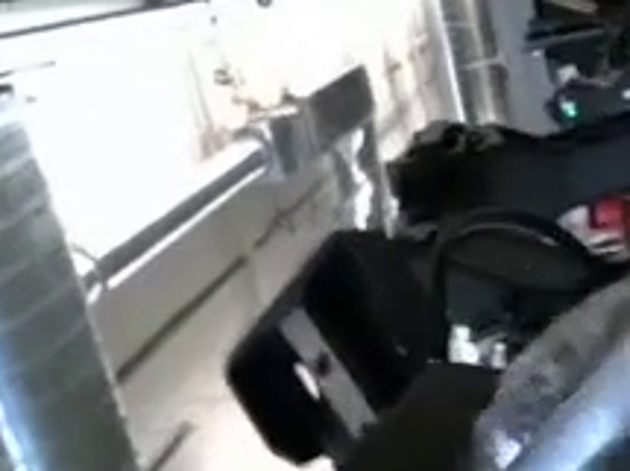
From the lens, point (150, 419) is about 351.1 cm away.
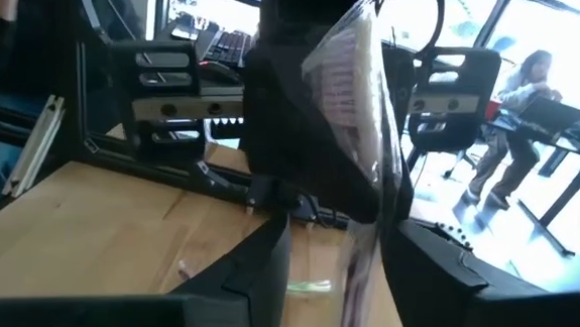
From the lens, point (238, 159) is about 67.0 cm away.
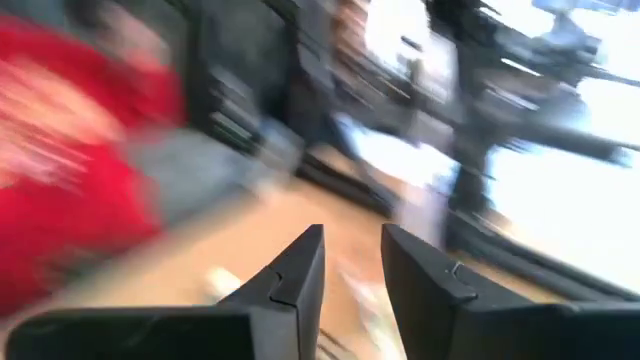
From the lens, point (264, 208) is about 59.3 cm away.
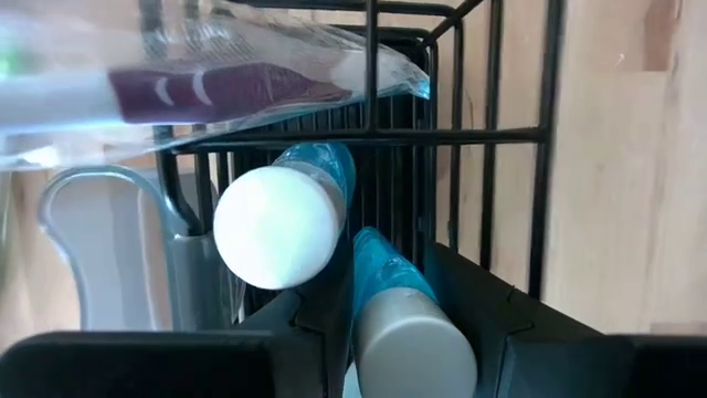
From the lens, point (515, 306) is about 6.6 cm away.
